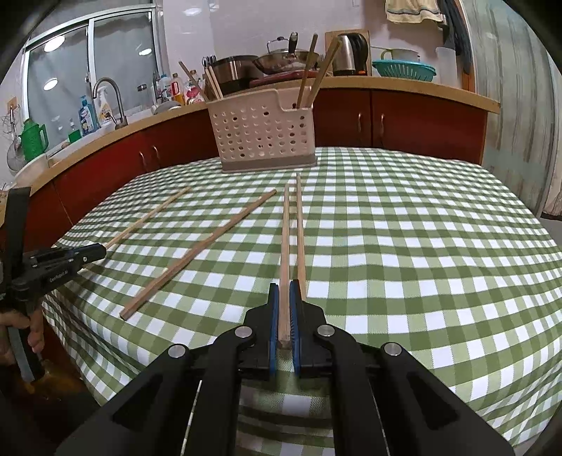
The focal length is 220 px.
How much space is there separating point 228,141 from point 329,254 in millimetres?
290

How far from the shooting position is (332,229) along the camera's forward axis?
8.25 inches

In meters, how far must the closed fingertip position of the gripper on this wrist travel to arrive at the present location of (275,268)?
0.048

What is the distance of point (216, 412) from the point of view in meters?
0.038

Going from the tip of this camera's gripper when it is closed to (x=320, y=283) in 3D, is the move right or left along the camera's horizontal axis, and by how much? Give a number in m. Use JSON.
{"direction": "right", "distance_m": 0.027}

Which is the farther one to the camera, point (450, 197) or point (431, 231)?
point (450, 197)

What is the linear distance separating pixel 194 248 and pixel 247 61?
1.119 m

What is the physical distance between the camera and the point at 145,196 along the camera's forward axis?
0.383m

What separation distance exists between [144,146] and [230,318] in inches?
32.28

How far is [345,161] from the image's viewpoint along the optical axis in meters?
0.368

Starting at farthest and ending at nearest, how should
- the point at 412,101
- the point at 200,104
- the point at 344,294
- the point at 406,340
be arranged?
the point at 200,104 > the point at 412,101 > the point at 344,294 > the point at 406,340

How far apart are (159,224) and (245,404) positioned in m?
0.260

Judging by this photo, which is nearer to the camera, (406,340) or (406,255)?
(406,340)

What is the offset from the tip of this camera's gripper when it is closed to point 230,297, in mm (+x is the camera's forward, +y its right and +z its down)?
(28, -41, 10)

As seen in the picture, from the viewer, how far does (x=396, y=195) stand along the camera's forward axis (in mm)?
250

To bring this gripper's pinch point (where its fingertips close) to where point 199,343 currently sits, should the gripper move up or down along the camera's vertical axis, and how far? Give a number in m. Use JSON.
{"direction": "down", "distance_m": 0.035}

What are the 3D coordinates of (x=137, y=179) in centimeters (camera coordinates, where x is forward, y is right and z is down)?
(55.1, -46.0, -18.2)

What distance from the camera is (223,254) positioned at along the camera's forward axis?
19.7 centimetres

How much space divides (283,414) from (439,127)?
2.290 ft

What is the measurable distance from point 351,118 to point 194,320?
68.2cm

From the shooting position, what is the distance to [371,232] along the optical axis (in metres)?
0.198

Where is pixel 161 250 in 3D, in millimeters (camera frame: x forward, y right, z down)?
(217, -138, 15)

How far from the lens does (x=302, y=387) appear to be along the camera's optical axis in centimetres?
9.7

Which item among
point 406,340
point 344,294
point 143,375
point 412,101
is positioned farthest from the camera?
point 412,101

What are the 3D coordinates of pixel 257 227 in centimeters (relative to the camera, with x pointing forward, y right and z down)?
(22.8, -2.7, -1.0)

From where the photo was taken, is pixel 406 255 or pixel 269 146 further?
pixel 269 146

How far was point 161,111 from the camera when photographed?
32.14 inches
